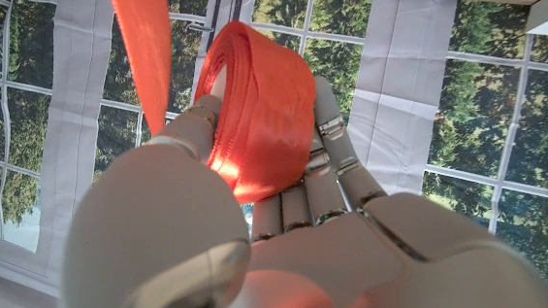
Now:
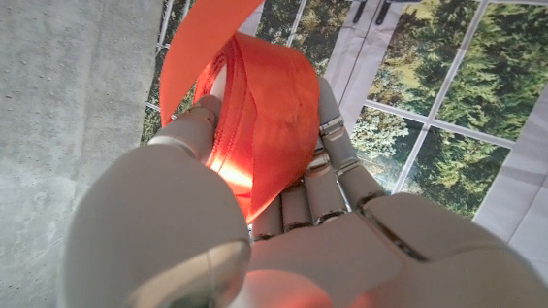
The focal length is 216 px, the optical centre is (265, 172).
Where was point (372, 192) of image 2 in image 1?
on the gripper
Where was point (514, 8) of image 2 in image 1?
[323, 42]
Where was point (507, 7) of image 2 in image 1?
[319, 41]
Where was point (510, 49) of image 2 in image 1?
[326, 75]
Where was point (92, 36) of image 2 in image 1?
out of view
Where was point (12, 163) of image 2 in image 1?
out of view
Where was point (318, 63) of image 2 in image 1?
[182, 93]
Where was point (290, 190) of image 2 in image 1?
moved
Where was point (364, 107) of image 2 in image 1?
hidden
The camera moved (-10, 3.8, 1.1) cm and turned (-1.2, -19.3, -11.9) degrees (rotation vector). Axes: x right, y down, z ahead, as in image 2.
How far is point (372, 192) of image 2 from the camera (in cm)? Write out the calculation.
Same point in image 1: it moves with the camera, so can't triangulate
Estimated depth ≈ 9.7 cm
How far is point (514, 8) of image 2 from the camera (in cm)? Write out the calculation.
Same point in image 1: (323, 42)
Lens distortion: small, but non-square pixels can throw off triangulation
Estimated depth ≈ 34.4 cm
